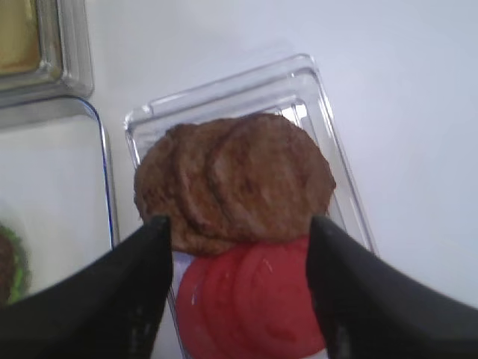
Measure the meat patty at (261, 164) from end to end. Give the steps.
Real size ≈ 8.3 cm
Endpoints: (237, 125), (304, 233)
Apparent size = √((304 − 237)² + (233 − 125)²) = 127 px
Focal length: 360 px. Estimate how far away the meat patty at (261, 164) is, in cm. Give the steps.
Distance from the camera = focal length × real size ÷ apparent size = 360 × 8.3 ÷ 127 = 23.5 cm
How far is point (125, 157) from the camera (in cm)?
29.1
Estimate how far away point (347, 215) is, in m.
0.270
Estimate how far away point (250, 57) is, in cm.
28.7
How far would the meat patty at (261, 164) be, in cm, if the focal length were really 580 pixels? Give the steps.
Distance from the camera = focal length × real size ÷ apparent size = 580 × 8.3 ÷ 127 = 37.9 cm
